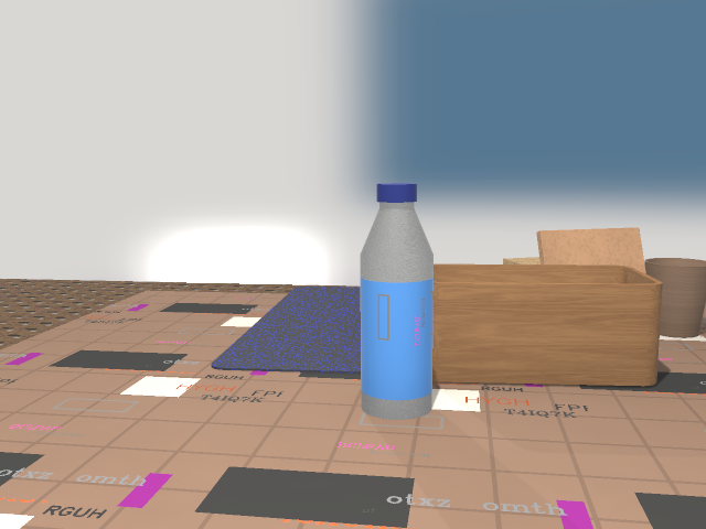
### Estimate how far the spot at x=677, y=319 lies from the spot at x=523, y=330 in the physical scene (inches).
about 10.0 inches

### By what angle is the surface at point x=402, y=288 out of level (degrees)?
about 90°

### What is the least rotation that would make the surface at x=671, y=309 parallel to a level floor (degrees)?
about 82°

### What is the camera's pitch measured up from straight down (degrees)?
about 82°

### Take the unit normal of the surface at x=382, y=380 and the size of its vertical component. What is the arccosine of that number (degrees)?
about 90°

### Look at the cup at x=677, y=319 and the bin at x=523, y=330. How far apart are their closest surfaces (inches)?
about 3.5 inches

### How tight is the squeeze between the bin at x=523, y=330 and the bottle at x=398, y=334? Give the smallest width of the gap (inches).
about 1.6 inches

